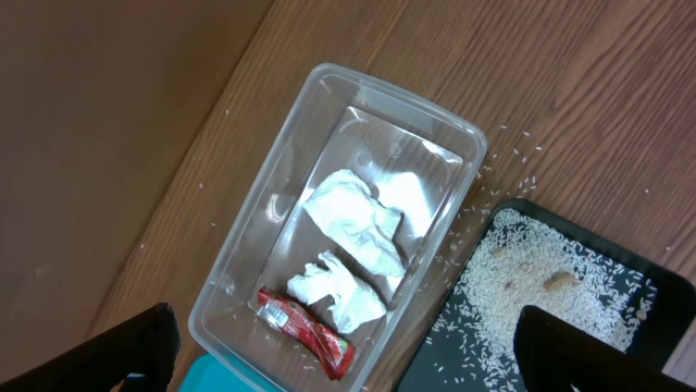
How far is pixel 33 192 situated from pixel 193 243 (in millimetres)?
187

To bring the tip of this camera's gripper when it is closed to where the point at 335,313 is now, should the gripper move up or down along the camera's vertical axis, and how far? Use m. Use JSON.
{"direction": "down", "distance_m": 0.102}

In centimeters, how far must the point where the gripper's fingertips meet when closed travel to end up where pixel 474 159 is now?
25.2

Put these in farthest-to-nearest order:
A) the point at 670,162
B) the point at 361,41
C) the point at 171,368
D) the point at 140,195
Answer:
1. the point at 140,195
2. the point at 361,41
3. the point at 670,162
4. the point at 171,368

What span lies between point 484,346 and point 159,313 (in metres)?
0.376

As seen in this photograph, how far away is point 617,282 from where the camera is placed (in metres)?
0.350

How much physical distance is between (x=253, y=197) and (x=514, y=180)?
28.1 centimetres

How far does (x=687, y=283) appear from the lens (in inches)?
12.21

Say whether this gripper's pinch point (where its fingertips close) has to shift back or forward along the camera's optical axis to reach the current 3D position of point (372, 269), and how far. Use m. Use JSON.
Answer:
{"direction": "forward", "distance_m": 0.288}

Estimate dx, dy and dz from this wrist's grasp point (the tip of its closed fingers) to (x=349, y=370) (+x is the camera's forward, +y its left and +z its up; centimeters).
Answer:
(32.2, -0.6, -17.4)

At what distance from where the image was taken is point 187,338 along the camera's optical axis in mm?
482

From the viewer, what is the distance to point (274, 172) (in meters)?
0.372

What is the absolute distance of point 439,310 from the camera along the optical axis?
1.281 feet

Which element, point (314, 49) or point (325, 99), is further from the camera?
point (314, 49)

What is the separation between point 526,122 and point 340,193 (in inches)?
8.69

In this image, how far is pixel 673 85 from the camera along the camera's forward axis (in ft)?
1.157

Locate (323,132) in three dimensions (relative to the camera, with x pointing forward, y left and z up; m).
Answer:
(0.432, 0.026, 0.076)

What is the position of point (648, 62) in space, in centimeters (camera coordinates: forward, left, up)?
(36.0, -31.3, 13.5)

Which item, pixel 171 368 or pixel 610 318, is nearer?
pixel 171 368

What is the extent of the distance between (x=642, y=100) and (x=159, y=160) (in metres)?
0.566

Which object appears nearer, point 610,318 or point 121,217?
point 610,318

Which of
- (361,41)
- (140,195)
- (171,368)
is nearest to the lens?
(171,368)

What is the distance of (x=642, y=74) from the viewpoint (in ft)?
1.183

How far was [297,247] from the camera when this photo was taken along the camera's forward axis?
0.444 meters

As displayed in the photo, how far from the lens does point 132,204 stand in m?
0.468

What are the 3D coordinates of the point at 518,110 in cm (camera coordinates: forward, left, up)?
(38.9, -19.2, 9.3)

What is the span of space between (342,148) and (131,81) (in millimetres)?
243
